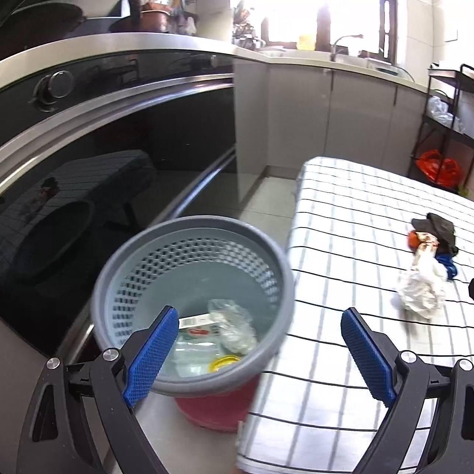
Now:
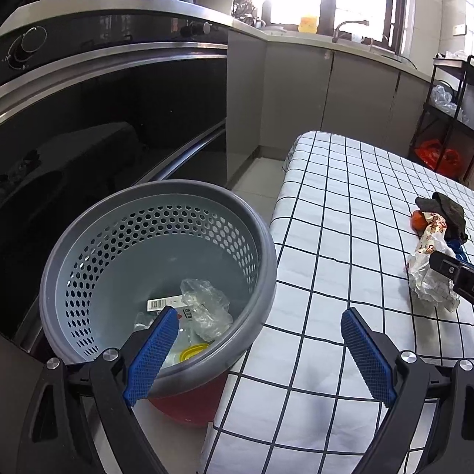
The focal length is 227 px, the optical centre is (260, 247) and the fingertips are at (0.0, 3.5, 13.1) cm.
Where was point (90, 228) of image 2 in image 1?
[128, 260]
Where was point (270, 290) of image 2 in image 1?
[291, 307]
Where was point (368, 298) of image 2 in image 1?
[369, 310]
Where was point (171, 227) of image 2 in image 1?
[200, 255]
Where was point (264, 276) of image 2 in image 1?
[286, 297]
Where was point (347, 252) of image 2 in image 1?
[351, 273]
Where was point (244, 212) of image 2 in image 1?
[263, 241]
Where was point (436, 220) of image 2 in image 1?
[427, 240]
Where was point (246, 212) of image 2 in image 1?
[265, 242]
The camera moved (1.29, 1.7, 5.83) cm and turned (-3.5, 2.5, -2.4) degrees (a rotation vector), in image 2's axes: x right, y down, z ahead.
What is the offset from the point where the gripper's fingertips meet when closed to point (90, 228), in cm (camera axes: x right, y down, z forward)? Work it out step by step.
In image 1: (128, 260)
Lens distortion: too large to triangulate
Depth by eye ≈ 24.2 cm
Right of the camera ≈ -23.0 cm
Down from the camera ≈ -2.6 cm
From the fingertips = (right, down, depth) - fingertips = (-23.0, -2.6, 24.2) - (0.0, 3.5, 13.1) = (-23.0, -6.1, 11.1) cm
Would closing now pinch that exact spot? no
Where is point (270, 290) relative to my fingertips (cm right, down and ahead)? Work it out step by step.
In image 1: (291, 307)
Lens distortion: small
Corrected for the turn = (291, 307) rotated by (3.5, -2.5, 2.4) degrees = (278, 293)
Parallax in x = 278 - 270 = 8 px, too small to triangulate
Depth by eye ≈ 18.8 cm
Right of the camera = (x - centre x) · depth / focal length = (270 - 260) · 18.8 / 227 = 0.8 cm
Down from the camera = (y - centre y) · depth / focal length = (290 - 247) · 18.8 / 227 = 3.6 cm
From the fingertips = (right, down, depth) - fingertips = (0.8, 3.6, 18.8) - (0.0, 3.5, 13.1) = (0.8, 0.1, 5.7) cm
Would closing now pinch that exact spot? no
